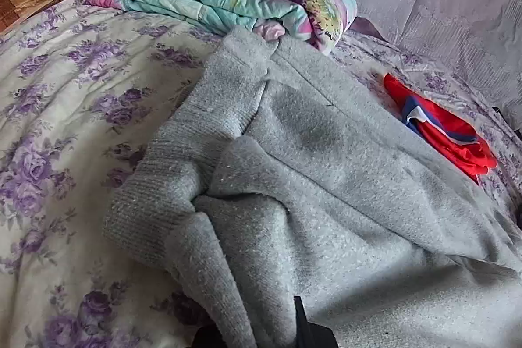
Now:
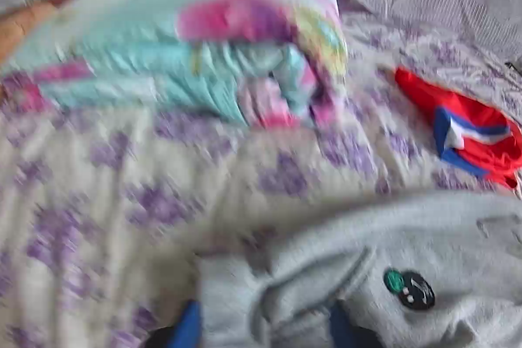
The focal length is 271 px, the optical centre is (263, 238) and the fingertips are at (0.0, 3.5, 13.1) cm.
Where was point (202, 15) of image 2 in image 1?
out of view
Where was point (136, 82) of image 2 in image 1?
[189, 3]
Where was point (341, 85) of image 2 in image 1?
[328, 39]
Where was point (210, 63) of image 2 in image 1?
[244, 4]
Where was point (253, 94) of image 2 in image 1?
[265, 28]
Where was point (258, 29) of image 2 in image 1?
out of view
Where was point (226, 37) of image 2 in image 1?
out of view
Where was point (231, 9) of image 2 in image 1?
out of view
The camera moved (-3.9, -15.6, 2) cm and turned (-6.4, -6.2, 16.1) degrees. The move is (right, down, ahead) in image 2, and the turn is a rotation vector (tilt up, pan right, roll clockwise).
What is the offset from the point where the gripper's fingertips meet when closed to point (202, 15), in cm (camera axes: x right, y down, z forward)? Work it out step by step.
In image 1: out of view, so can't triangulate
Depth by eye ≈ 16.5 cm
Right of the camera ≈ -5.1 cm
Down from the camera ≈ -18.7 cm
Offset = (right, down, depth) - fingertips = (-5.1, -18.7, 16.5) - (0.0, 3.5, 13.1) = (-5.1, -22.2, 3.4) cm
Between the fingers? no
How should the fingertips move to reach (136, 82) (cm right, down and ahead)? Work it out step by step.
In image 1: (189, 3)
Lens distortion: too large to triangulate
Depth by eye ≈ 21.3 cm
Right of the camera ≈ -12.5 cm
Down from the camera ≈ -15.5 cm
Offset = (right, down, depth) - fingertips = (-12.5, -15.5, 21.3) - (0.0, 3.5, 13.1) = (-12.5, -19.0, 8.2) cm
Between the fingers? no
